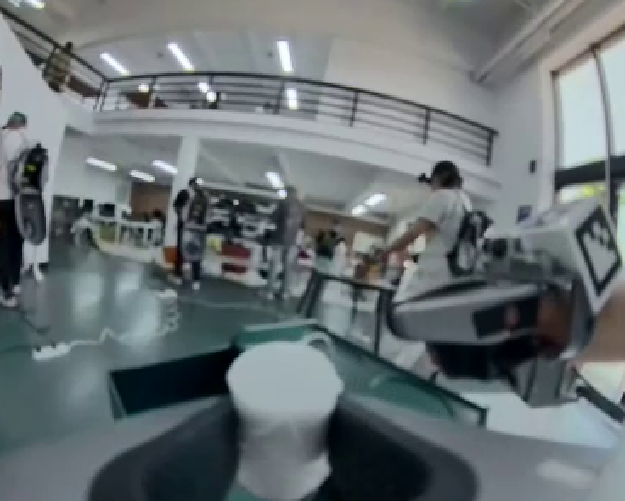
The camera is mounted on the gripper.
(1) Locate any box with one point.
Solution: (177,377)
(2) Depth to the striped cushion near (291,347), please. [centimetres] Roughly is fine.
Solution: Not in frame
